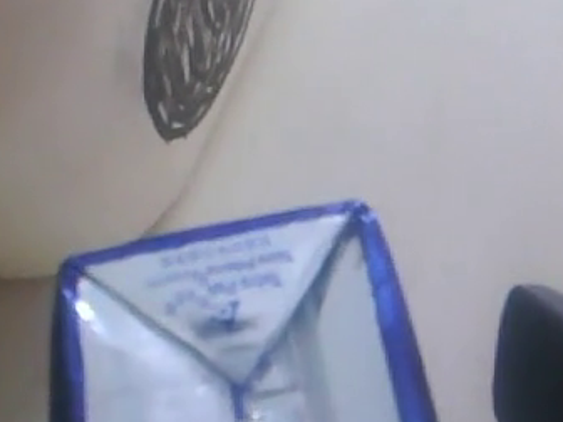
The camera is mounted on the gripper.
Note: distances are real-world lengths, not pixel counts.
[INFO] Euclidean distance point <4, 357> to point <413, 186>: 0.115 metres
[INFO] which farther point <138, 350> or point <4, 357>: point <4, 357>
[INFO] estimated depth of point <327, 347>: 0.102 metres
[INFO] point <506, 174> distance from viewpoint: 0.215 metres
[INFO] depth reading for point <413, 186>: 0.217 metres
[INFO] point <473, 181> distance to camera: 0.215 metres
